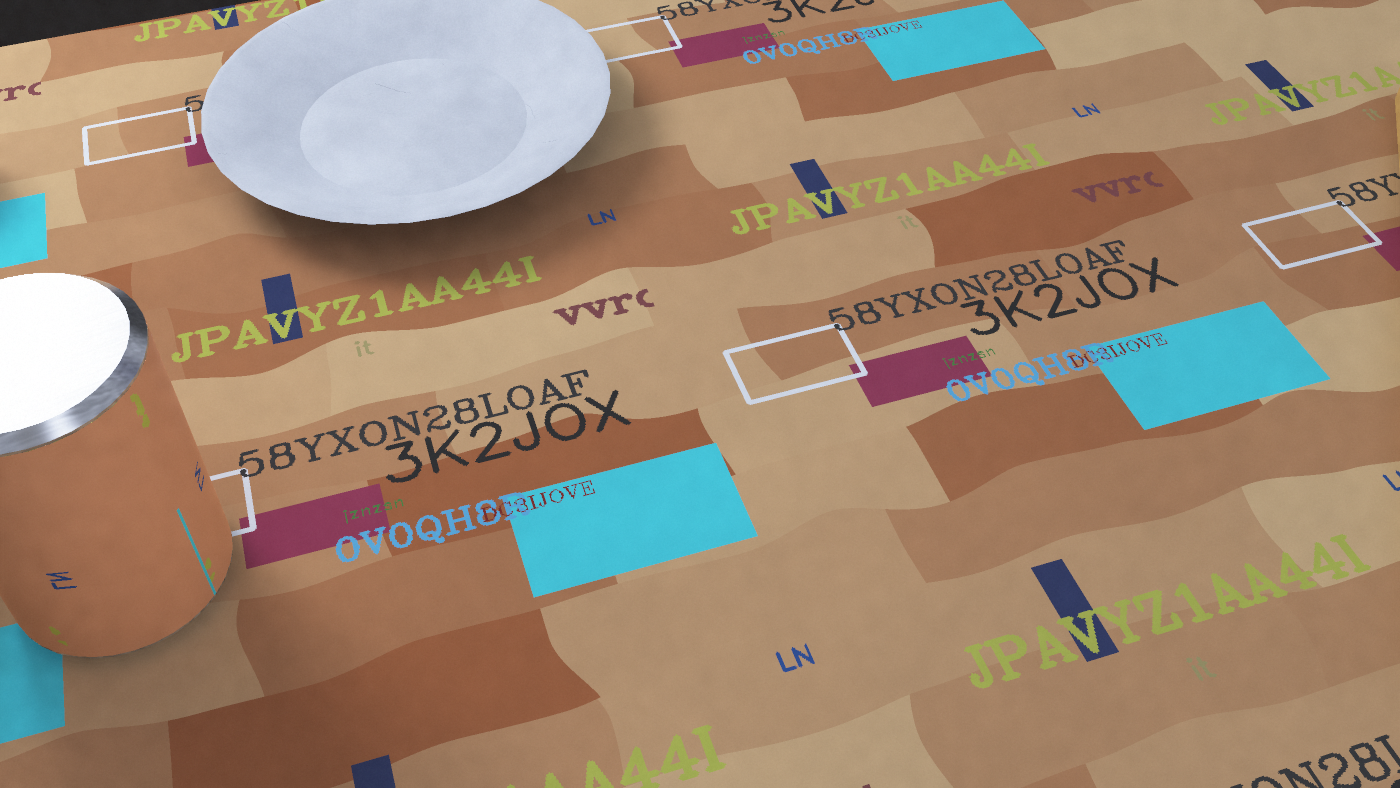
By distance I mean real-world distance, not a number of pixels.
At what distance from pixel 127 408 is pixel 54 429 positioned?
2.2 cm

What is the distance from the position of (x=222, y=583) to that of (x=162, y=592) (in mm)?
30

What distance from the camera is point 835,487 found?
1.718 feet

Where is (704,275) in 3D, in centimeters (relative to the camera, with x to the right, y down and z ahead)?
(0.2, -4.9, 60.1)

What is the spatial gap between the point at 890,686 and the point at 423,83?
0.38 m

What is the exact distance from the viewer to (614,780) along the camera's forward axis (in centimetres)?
44.6

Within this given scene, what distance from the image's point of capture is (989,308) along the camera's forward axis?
58.6 centimetres

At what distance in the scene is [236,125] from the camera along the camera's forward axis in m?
0.65

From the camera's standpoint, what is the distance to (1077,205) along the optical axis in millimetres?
629

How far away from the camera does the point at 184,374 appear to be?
0.56 metres

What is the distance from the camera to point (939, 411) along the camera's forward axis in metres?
0.55

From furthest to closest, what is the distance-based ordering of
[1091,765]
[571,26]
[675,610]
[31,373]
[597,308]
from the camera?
[571,26] > [597,308] > [675,610] > [1091,765] > [31,373]

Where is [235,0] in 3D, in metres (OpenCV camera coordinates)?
(-0.309, -0.262, 0.964)

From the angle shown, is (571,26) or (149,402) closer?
(149,402)

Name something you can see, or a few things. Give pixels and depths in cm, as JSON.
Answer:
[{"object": "plate", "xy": [404, 106], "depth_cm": 67.5}]

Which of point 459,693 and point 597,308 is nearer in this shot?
point 459,693

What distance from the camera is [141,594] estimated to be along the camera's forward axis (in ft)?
1.50

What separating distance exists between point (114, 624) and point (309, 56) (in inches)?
12.86
